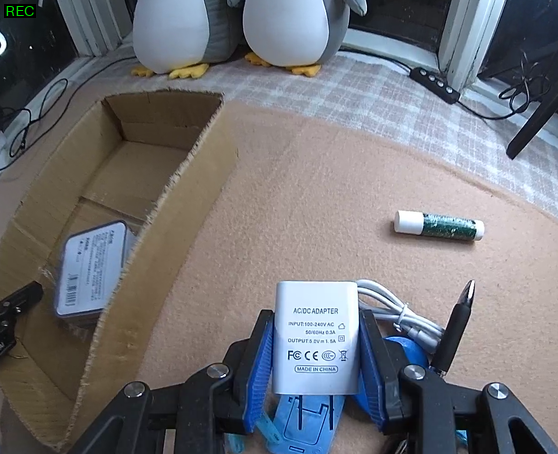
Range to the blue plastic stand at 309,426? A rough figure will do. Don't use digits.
One hundred thirty-three millimetres
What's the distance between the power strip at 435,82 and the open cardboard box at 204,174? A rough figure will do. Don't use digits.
Two hundred ninety-two millimetres
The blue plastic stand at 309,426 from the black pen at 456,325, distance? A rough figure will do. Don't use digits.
One hundred two millimetres
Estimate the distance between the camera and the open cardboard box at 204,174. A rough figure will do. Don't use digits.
One hundred eighty-three millimetres
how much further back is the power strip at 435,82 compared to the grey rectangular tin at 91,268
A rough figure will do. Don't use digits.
One hundred seven millimetres
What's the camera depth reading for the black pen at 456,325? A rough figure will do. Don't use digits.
One hundred twenty-five millimetres
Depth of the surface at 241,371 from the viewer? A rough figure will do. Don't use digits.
Seventy-seven millimetres
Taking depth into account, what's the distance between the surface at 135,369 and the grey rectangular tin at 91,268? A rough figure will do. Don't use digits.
Seventy-five millimetres
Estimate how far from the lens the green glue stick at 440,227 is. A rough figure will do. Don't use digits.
One hundred seventy-six millimetres
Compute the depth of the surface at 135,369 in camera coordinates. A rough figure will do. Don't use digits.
One hundred fifty-four millimetres
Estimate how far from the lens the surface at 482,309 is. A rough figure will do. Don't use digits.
One hundred fifty-five millimetres
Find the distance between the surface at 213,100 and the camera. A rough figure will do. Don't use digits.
One hundred ninety-three millimetres
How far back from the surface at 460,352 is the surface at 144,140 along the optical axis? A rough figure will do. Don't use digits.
One hundred sixteen millimetres
